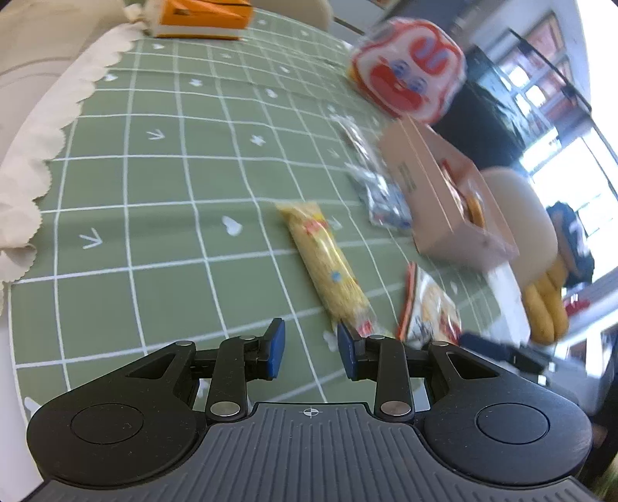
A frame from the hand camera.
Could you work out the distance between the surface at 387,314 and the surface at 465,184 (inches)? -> 14.6 inches
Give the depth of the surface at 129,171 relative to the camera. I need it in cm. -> 17.8 centimeters
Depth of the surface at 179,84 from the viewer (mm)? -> 251 millimeters
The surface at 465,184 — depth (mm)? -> 476 millimeters
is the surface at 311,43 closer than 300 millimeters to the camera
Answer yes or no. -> no
